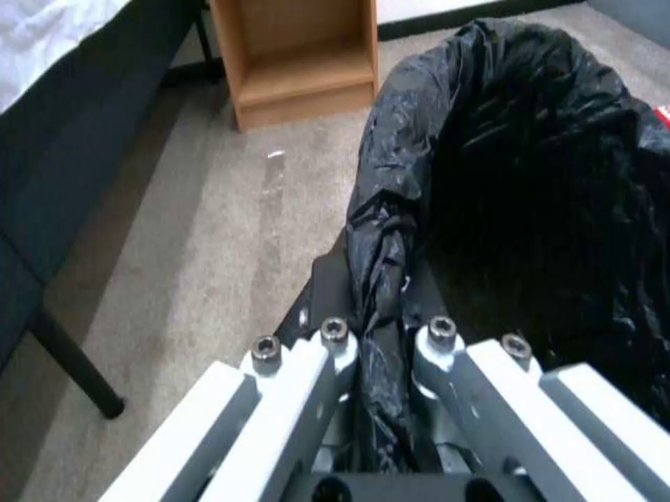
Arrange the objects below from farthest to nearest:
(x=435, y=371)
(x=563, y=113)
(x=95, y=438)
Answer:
(x=95, y=438) > (x=563, y=113) > (x=435, y=371)

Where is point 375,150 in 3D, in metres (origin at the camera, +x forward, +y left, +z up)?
(0.119, -0.014, 0.027)

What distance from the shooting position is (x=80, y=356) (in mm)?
448

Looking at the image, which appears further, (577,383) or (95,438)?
(95,438)

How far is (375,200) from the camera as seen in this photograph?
4.35 inches

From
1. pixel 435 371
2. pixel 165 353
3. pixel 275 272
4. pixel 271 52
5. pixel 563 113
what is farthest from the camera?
pixel 271 52

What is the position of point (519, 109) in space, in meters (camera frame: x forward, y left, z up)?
(0.165, -0.089, 0.052)

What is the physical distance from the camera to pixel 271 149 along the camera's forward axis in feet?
2.96

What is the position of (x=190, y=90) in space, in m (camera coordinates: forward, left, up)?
(1.208, 0.518, 0.436)

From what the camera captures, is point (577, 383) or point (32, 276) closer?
point (577, 383)

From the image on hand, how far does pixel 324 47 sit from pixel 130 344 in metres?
0.87

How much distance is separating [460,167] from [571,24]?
134.7cm

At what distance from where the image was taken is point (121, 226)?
77.7cm

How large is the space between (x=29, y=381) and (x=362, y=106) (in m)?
0.86

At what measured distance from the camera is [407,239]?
109 mm

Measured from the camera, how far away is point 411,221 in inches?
4.38

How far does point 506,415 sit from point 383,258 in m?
0.05

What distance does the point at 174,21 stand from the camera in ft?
2.71

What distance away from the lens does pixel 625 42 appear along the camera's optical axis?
103.0 cm

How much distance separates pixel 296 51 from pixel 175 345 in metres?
0.84

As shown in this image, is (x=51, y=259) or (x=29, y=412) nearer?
(x=51, y=259)

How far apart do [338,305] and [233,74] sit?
937 millimetres

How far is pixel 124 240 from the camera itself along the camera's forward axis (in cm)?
74.4
